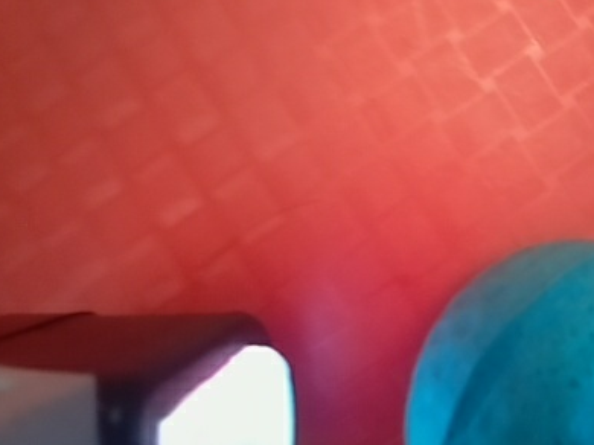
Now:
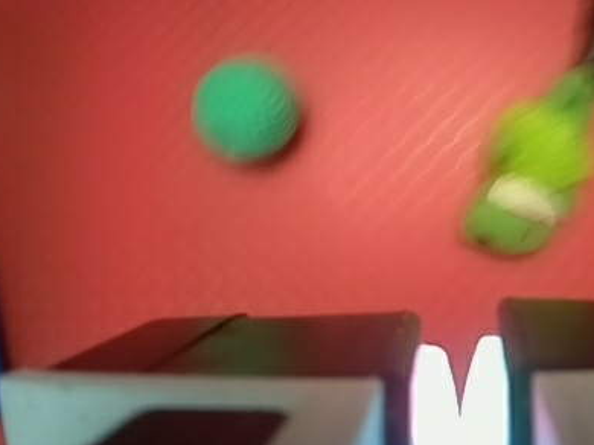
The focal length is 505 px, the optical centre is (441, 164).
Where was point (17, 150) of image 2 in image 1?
out of view
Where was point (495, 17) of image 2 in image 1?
out of view
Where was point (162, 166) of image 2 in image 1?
out of view
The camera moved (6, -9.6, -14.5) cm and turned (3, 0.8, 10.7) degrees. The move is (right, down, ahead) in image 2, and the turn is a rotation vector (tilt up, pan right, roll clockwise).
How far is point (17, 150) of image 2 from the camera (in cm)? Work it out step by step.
Same point in image 1: out of view, so can't triangulate
Estimated depth: about 22.9 cm
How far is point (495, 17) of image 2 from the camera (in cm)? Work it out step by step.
Same point in image 1: out of view, so can't triangulate
Estimated depth: about 23.8 cm
